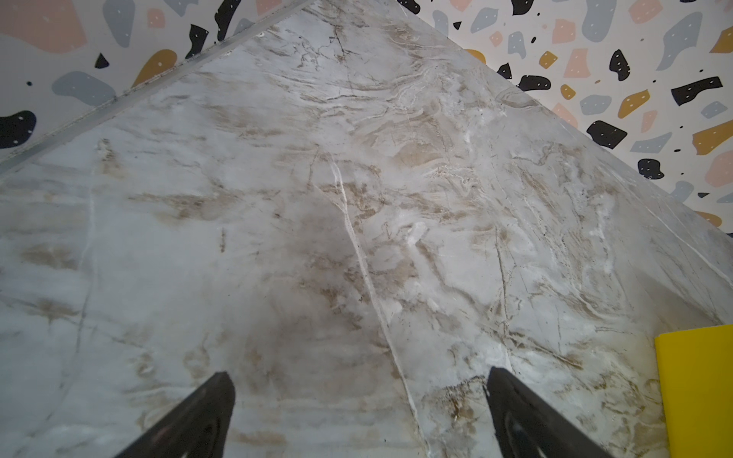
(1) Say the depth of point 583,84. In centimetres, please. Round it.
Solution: 41cm
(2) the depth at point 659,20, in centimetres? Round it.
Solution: 33cm
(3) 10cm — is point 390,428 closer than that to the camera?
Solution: No
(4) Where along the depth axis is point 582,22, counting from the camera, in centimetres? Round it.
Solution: 36cm
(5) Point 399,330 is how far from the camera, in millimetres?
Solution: 194mm
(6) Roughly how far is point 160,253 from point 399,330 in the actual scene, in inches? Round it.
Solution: 7in
